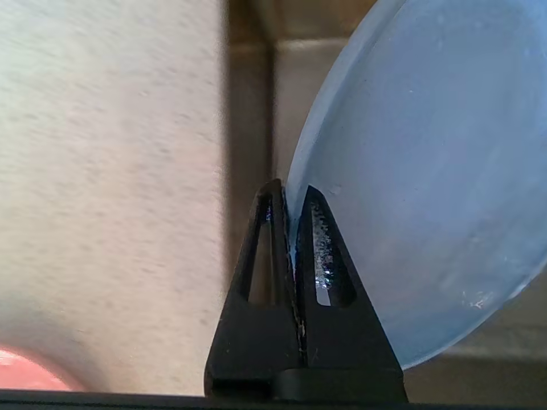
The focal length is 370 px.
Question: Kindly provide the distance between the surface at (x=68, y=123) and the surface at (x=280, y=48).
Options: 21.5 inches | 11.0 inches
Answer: 11.0 inches

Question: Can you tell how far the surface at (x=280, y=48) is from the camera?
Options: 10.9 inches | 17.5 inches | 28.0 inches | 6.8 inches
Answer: 17.5 inches

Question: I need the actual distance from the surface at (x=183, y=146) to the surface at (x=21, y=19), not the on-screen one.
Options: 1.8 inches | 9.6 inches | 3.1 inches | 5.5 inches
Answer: 5.5 inches

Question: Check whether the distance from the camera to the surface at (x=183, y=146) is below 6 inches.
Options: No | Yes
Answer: No

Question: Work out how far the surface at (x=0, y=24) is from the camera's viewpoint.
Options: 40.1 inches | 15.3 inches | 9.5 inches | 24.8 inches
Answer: 9.5 inches

